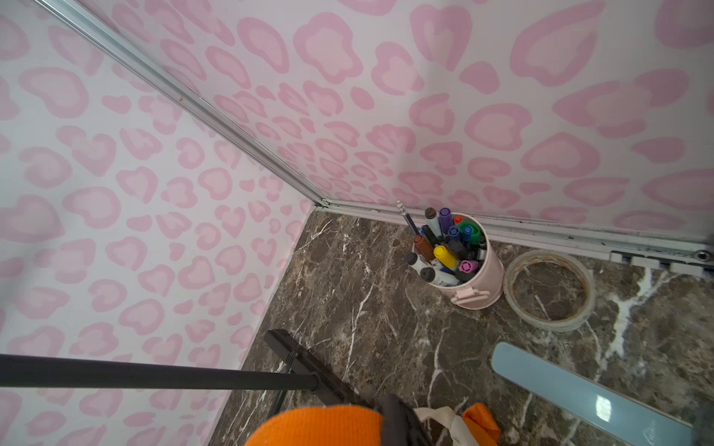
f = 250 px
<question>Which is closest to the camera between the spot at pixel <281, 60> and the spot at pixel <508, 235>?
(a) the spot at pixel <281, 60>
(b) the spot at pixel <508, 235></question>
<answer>a</answer>
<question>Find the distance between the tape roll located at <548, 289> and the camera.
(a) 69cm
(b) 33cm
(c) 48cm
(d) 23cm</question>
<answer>b</answer>
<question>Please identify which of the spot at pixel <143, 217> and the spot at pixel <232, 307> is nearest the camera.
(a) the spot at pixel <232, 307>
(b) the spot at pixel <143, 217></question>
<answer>b</answer>
